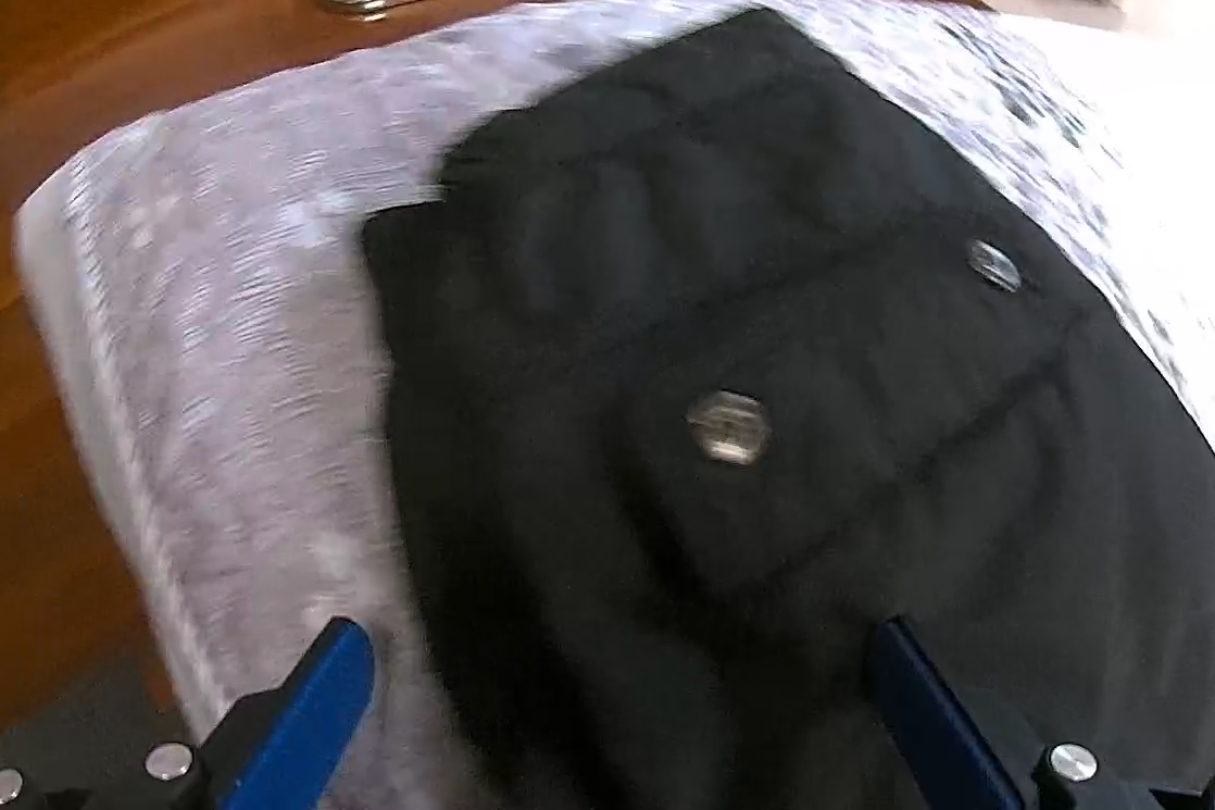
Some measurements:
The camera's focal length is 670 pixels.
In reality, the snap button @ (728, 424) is 15 mm wide.
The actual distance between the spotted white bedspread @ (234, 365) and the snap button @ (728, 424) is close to 130 mm.
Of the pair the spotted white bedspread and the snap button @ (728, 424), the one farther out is the spotted white bedspread.
